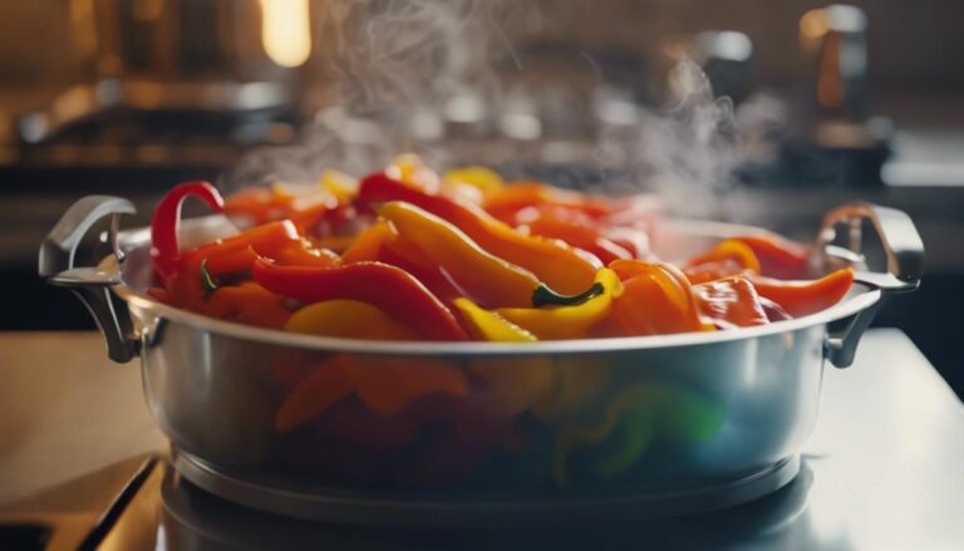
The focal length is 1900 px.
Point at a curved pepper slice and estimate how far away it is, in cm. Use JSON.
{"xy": [493, 234], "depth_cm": 85.2}
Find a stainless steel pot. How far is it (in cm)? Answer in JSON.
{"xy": [491, 428], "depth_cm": 69.1}
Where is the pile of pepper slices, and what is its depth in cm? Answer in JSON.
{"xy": [466, 261], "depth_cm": 79.5}
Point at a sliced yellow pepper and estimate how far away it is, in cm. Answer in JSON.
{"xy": [349, 321], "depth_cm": 74.0}
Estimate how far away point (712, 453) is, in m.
0.719
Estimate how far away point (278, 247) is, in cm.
81.3
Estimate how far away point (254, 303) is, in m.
0.774
